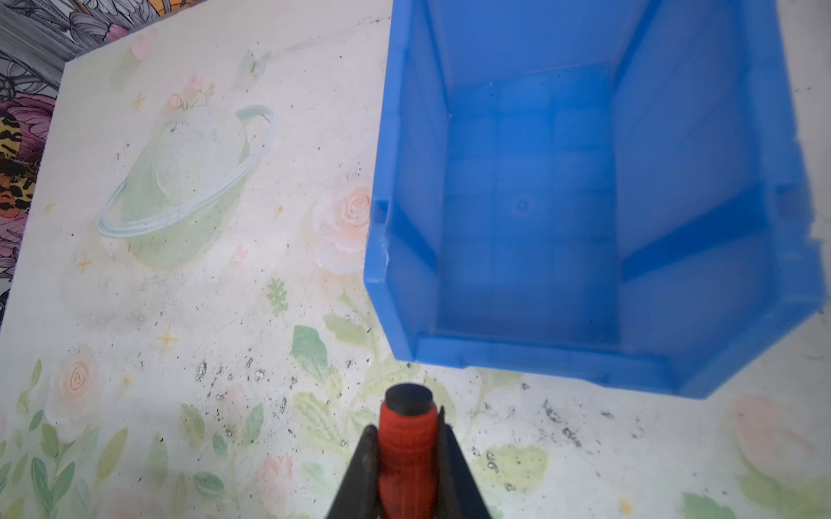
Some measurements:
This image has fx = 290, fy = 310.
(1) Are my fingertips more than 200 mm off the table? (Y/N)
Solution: N
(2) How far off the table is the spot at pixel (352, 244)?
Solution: 0 mm
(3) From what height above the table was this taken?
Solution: 229 mm
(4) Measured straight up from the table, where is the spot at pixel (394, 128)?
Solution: 113 mm
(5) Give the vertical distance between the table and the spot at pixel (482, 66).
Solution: 21 mm
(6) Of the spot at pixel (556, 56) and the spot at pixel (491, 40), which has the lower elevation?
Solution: The spot at pixel (556, 56)
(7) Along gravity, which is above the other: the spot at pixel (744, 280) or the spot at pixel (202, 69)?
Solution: The spot at pixel (744, 280)
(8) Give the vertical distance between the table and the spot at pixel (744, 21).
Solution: 111 mm
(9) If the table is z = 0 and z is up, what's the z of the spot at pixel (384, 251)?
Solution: 113 mm
